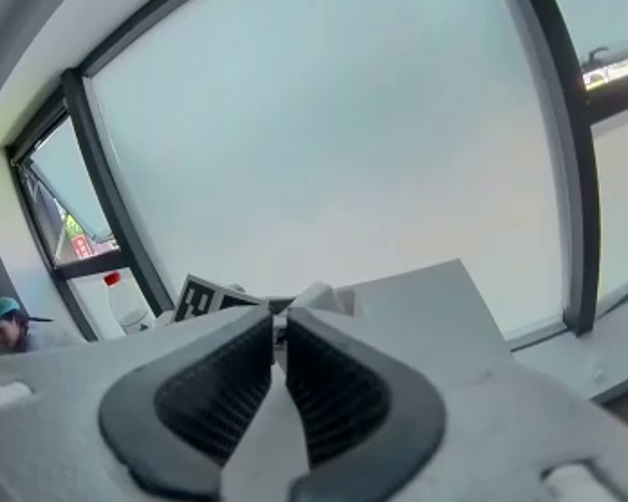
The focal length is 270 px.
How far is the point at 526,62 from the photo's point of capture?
0.583 meters

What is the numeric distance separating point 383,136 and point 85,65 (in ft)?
4.058

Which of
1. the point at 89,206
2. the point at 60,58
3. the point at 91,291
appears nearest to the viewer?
the point at 60,58

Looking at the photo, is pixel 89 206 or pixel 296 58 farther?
pixel 89 206

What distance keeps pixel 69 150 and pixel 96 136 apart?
1.080ft

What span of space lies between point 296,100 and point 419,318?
2.248ft

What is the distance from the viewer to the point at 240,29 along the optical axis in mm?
664

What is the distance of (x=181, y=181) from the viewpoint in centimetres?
95.8

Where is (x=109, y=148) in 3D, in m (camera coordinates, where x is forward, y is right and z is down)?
(0.928, -0.888, -0.394)

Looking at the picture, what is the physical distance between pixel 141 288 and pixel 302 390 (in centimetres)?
127.2

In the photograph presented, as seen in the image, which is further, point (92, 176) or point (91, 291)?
point (91, 291)

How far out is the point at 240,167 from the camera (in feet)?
2.913

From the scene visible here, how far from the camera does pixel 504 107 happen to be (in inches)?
26.03

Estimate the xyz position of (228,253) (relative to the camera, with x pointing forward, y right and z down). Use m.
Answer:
(1.063, -0.336, 0.019)

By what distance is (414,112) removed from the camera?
716 millimetres

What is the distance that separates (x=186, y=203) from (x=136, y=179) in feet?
0.917

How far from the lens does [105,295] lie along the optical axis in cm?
135.4

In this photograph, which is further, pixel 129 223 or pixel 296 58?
pixel 129 223

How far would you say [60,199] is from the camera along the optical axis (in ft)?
3.862

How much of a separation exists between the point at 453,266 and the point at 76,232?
5.904 ft

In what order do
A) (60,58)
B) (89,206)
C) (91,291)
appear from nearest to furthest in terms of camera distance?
1. (60,58)
2. (89,206)
3. (91,291)

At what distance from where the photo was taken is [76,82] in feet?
2.461

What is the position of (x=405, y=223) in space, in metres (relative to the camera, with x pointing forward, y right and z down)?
(0.880, 0.297, -0.082)
